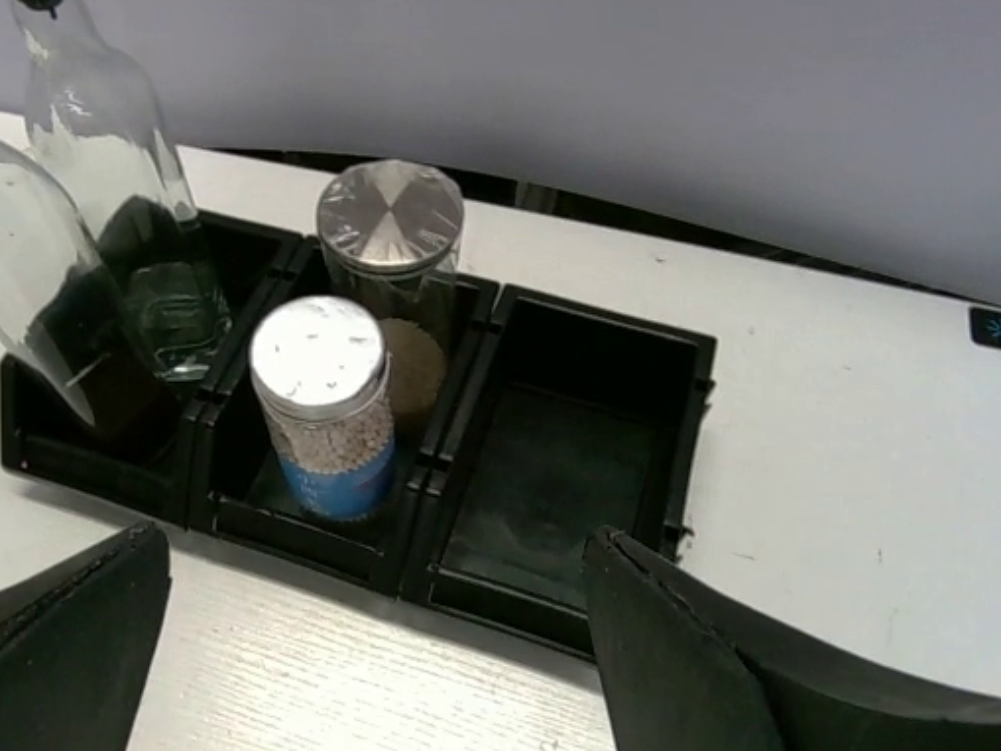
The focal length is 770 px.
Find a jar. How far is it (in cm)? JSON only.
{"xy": [317, 352], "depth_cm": 31.9}
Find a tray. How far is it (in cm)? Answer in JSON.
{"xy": [579, 411], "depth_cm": 47.5}
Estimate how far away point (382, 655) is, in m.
0.407
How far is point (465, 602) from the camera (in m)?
0.383
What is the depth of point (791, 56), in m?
0.456
